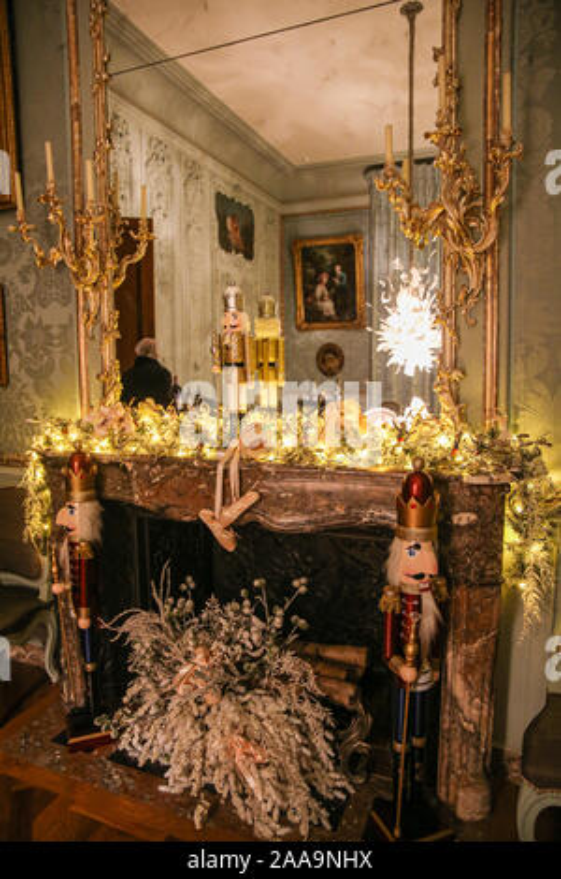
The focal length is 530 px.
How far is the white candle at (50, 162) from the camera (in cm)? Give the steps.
Endpoints: (48, 141), (50, 188)
Actual size ≈ 26.0 cm
Apparent size = √((50 − 48)² + (188 − 141)²) = 47 px
Distance from the camera = focal length × actual size ÷ apparent size = 530 × 26.0 ÷ 47 = 293.2 cm
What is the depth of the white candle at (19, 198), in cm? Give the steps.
Endpoints: (17, 170), (21, 220)
Actual size ≈ 27.6 cm
Apparent size = √((21 − 17)² + (220 − 170)²) = 50 px
Distance from the camera = focal length × actual size ÷ apparent size = 530 × 27.6 ÷ 50 = 292.6 cm
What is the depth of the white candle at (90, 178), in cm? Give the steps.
Endpoints: (89, 159), (91, 203)
Actual size ≈ 24.8 cm
Apparent size = √((91 − 89)² + (203 − 159)²) = 44 px
Distance from the camera = focal length × actual size ÷ apparent size = 530 × 24.8 ÷ 44 = 298.7 cm
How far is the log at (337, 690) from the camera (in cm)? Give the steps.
Endpoints: (316, 678), (358, 695)
Actual size ≈ 23.8 cm
Apparent size = √((358 − 316)² + (695 − 678)²) = 45 px
Distance from the camera = focal length × actual size ÷ apparent size = 530 × 23.8 ÷ 45 = 280.3 cm
